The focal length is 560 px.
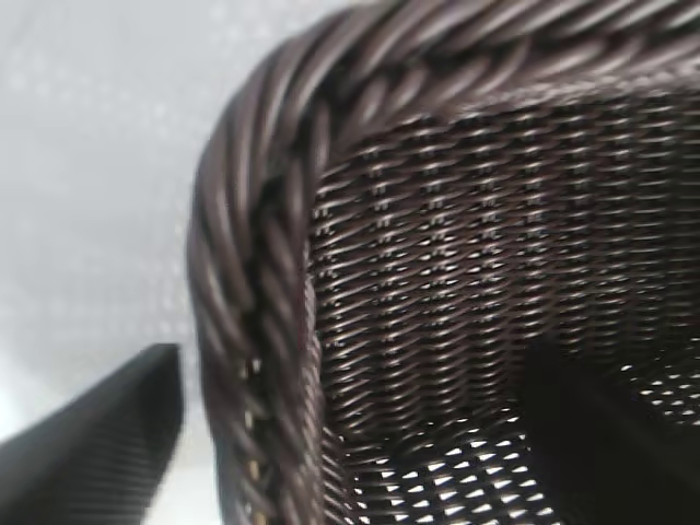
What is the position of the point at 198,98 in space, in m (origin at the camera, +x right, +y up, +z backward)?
(-0.053, 0.051, -0.191)

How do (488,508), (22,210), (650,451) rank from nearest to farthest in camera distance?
(650,451) < (22,210) < (488,508)

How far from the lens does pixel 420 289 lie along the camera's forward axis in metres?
0.225

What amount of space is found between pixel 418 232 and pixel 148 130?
0.338 ft

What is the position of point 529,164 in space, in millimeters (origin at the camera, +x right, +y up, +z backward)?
(69, 33, -225)

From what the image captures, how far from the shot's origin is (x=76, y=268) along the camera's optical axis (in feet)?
0.634

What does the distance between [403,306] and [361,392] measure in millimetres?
38

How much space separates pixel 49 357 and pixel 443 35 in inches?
6.74

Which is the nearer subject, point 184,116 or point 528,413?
point 528,413

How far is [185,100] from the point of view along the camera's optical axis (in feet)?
0.623

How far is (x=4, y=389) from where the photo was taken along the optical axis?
19.6cm

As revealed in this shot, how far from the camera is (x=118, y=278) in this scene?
0.653 feet

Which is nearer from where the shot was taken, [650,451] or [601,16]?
[650,451]

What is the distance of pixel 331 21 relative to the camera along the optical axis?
0.356 feet

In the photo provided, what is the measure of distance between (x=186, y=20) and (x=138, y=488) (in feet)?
0.472

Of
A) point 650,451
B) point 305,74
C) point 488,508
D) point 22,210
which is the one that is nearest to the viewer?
point 650,451

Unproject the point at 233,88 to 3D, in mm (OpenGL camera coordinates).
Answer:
(-42, 55, -194)

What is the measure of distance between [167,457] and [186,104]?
0.120m

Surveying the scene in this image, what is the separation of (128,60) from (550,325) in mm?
194

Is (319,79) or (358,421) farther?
(358,421)

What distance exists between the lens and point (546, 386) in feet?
0.360

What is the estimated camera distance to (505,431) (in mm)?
235

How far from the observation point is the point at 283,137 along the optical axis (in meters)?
0.110
